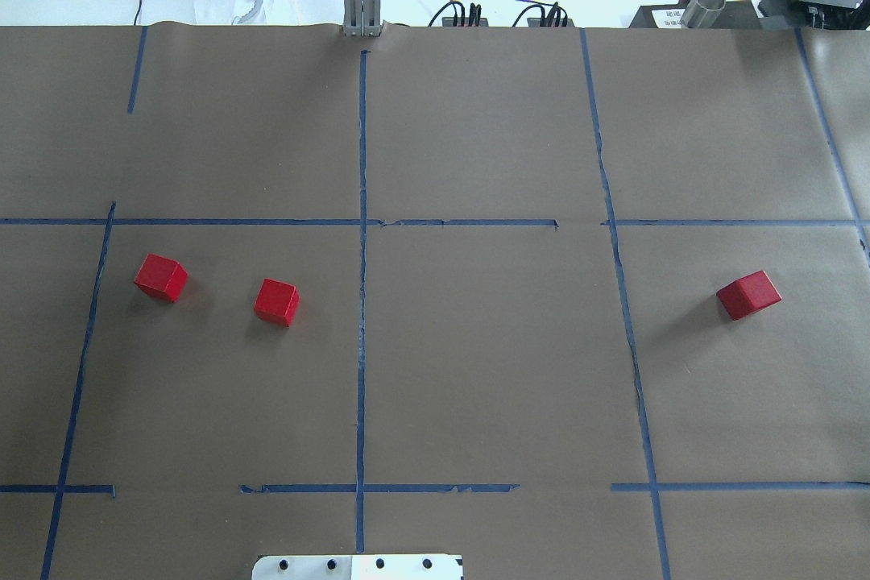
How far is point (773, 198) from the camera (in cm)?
91.7
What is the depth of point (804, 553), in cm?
73.5
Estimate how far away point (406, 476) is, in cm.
76.2
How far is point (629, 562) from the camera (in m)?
0.729
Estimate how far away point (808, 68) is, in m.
1.020
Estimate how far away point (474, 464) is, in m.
0.767
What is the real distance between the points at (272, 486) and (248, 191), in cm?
46.1
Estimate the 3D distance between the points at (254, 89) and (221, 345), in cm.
45.9
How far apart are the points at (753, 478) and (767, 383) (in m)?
0.139
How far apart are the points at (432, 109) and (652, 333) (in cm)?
50.8
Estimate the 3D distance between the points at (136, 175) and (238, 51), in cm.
29.8
